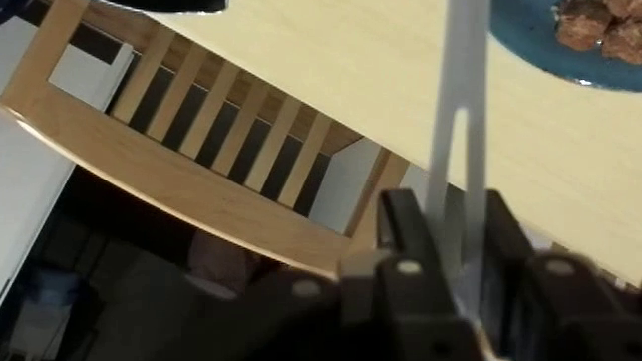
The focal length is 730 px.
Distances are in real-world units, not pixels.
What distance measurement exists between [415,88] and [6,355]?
338.1cm

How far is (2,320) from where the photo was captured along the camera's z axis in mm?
3499

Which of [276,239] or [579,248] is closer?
[579,248]

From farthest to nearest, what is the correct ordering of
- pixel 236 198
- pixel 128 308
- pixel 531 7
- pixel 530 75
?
pixel 128 308, pixel 236 198, pixel 530 75, pixel 531 7

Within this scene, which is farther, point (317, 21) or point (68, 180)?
point (68, 180)

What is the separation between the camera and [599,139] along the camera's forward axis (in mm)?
607

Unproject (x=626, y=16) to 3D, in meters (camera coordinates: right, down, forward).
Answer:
(0.176, -0.095, 0.421)

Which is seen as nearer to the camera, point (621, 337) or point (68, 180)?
point (621, 337)

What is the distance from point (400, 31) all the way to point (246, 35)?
0.150 m

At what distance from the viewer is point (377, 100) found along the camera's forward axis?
0.674m

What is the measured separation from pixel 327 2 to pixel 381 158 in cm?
42.1

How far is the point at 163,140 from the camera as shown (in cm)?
86.6

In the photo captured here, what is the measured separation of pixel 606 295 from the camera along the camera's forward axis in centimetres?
12.1

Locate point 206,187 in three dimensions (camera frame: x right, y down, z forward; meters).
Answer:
(-0.137, 0.009, 0.876)

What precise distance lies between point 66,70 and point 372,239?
190.0 centimetres

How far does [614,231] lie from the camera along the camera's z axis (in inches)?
29.80

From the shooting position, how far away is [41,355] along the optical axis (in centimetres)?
352.5

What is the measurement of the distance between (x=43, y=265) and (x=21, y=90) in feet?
10.279

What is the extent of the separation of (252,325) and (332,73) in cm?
55.8

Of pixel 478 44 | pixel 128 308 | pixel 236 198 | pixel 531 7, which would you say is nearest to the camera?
pixel 478 44

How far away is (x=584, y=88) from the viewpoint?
545 mm

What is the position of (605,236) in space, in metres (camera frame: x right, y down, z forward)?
(0.300, 0.059, 0.775)

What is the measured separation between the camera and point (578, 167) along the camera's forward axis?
26.00 inches
